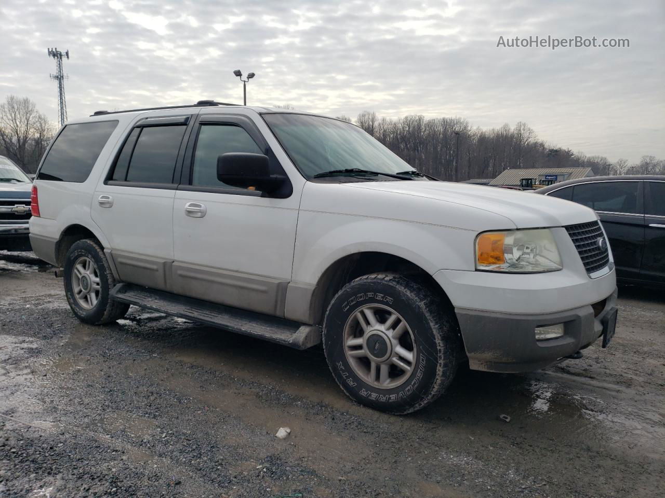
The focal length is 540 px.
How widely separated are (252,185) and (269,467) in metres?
1.81

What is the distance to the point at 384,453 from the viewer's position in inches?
114

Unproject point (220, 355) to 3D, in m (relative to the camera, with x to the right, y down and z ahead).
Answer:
(-0.95, 0.90, 4.54)

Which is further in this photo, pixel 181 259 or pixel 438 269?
pixel 181 259

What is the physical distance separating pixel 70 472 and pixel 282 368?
1.83 metres

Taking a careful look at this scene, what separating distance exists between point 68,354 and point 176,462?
225 cm

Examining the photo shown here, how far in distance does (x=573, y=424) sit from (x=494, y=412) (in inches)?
18.3

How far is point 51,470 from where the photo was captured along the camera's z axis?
2.66 metres

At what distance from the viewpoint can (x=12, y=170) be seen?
33.5 feet

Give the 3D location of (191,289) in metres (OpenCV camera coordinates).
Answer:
(-1.11, 0.32, 4.23)

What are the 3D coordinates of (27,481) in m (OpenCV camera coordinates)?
(-1.46, 1.11, 2.57)

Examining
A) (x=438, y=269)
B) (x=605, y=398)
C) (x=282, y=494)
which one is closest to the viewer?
(x=282, y=494)

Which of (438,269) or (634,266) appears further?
(634,266)

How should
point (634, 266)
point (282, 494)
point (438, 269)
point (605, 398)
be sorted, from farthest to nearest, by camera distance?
point (634, 266), point (605, 398), point (438, 269), point (282, 494)

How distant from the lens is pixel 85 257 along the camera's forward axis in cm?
518

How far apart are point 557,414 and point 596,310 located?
0.71m

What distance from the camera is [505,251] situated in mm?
2930

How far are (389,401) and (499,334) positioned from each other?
32.3 inches

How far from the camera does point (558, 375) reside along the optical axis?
13.6 feet

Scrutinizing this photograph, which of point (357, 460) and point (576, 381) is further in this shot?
point (576, 381)

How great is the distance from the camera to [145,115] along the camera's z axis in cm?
496

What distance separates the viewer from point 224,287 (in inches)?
156

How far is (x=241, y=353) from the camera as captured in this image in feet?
15.1
